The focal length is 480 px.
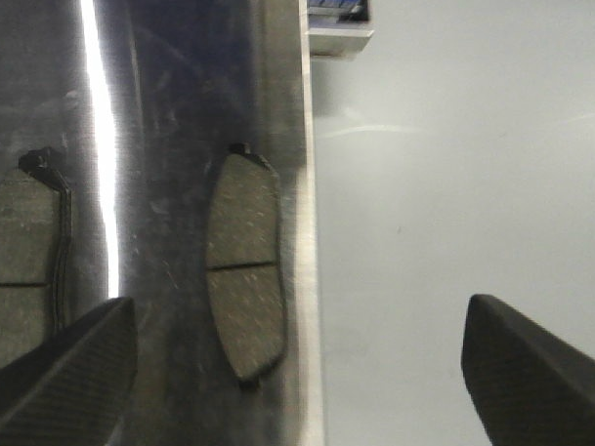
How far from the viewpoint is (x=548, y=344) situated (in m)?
0.088

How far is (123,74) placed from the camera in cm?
24.3

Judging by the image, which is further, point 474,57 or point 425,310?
point 474,57

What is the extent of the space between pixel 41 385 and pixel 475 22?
1.195 m

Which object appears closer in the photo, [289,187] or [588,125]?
[289,187]

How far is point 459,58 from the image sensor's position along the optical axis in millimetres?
1058

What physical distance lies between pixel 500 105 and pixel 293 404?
38.55 inches

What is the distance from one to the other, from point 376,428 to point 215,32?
0.880m

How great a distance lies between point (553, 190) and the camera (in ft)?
3.411

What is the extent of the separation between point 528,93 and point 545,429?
1122 mm

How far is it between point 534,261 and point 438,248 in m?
0.205

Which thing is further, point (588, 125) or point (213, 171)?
point (588, 125)

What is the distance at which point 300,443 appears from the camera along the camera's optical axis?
0.753 ft

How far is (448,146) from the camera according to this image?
1.029 metres

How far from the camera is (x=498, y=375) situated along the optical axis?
97 millimetres

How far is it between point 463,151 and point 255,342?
915mm

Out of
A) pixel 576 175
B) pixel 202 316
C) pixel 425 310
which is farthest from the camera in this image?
pixel 576 175

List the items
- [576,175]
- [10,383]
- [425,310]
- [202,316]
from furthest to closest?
[576,175], [425,310], [202,316], [10,383]

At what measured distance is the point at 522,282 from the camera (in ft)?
3.242

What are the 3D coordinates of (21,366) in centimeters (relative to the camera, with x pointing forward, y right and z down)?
(8.3, -4.7, 2.4)

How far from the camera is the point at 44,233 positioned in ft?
0.718

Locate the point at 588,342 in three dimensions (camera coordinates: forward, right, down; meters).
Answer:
(1.001, 0.597, 0.245)

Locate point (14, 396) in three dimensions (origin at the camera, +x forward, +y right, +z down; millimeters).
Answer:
(73, -42, 26)
